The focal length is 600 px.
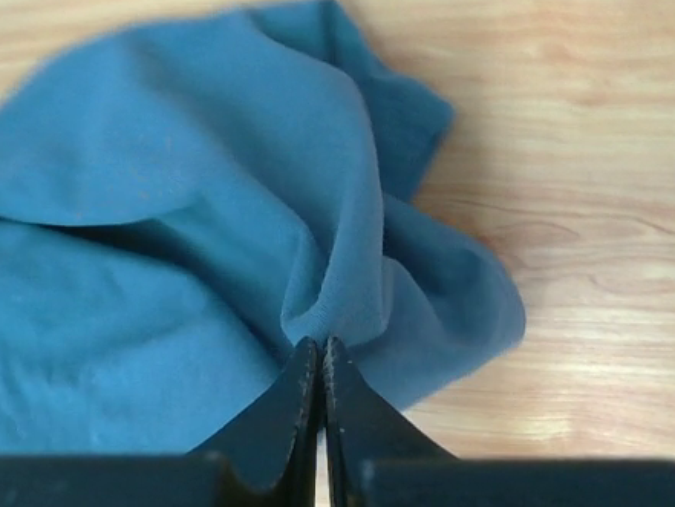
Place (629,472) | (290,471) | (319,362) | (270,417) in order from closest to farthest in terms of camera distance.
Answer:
(629,472), (290,471), (270,417), (319,362)

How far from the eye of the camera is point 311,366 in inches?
4.72

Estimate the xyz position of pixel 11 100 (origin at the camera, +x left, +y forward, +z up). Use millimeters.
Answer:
(162, 291, 76)

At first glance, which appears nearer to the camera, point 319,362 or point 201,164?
point 319,362

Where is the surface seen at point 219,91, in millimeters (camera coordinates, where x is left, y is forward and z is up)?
(50, 253, 69)

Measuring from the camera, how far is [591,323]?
0.245m

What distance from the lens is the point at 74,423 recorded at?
28.7 cm

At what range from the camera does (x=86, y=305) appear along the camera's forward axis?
276 mm

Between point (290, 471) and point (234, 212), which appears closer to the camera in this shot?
point (290, 471)

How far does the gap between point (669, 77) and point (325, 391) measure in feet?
0.663

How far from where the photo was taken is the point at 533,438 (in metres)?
0.256

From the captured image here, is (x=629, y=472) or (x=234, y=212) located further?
(x=234, y=212)

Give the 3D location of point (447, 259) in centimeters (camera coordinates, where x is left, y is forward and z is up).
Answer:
(-4.4, 23.6, -0.3)

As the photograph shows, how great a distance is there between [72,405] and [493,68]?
0.821 feet

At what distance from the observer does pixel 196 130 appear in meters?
0.247

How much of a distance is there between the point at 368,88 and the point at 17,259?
18.5 centimetres

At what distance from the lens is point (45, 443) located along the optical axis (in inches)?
11.59

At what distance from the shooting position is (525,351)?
254 mm

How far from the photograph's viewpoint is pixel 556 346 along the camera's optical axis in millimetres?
250

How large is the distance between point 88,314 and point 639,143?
25.1 cm

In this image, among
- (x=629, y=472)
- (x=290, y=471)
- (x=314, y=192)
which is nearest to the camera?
(x=629, y=472)

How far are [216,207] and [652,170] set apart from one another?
0.577ft

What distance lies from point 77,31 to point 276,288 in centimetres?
17.4
